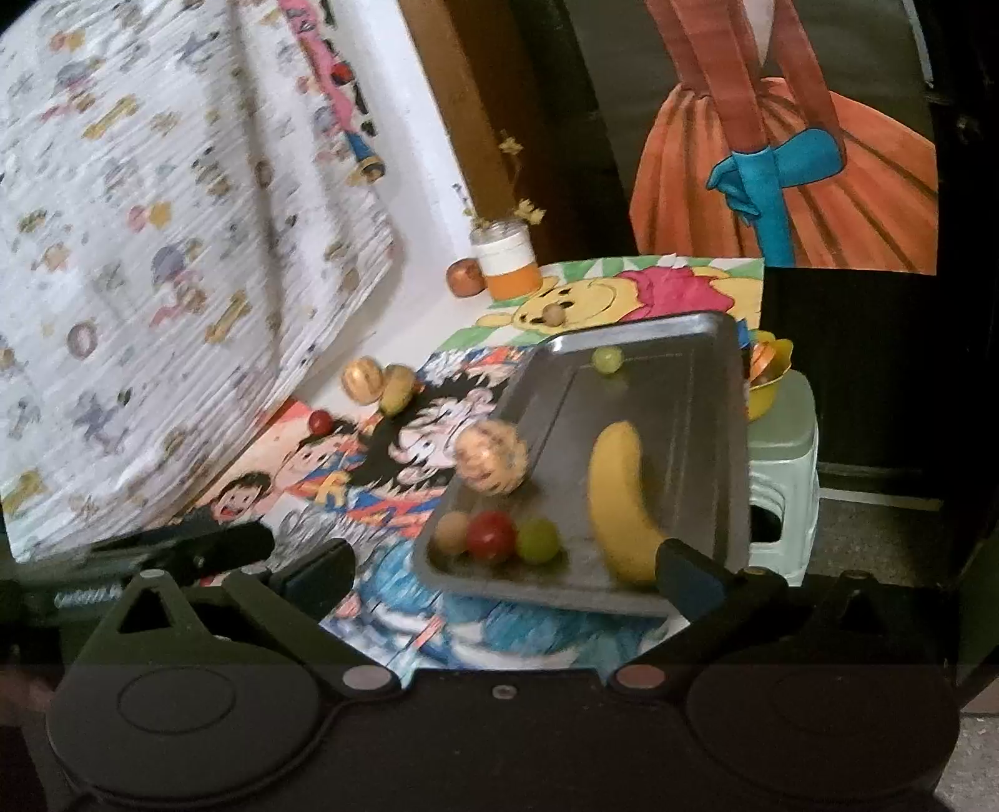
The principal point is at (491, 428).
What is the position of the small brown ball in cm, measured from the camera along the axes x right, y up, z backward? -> (5.8, 13.6, -53.4)
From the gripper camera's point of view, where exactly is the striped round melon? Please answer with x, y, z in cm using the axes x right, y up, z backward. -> (-0.9, -1.8, -30.5)
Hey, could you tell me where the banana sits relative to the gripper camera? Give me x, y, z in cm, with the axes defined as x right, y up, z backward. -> (6.2, -3.7, -24.2)
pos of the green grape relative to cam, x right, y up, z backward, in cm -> (2.0, -6.3, -26.2)
